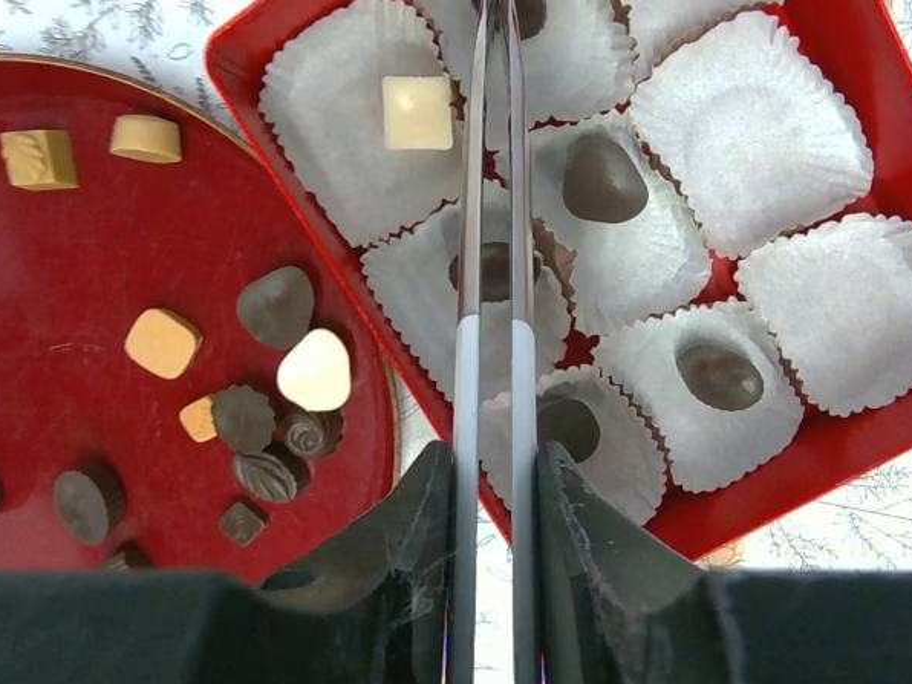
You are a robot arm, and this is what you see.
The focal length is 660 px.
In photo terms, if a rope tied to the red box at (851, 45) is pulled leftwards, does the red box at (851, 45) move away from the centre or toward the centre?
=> toward the centre
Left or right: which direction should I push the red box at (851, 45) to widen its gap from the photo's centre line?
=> right
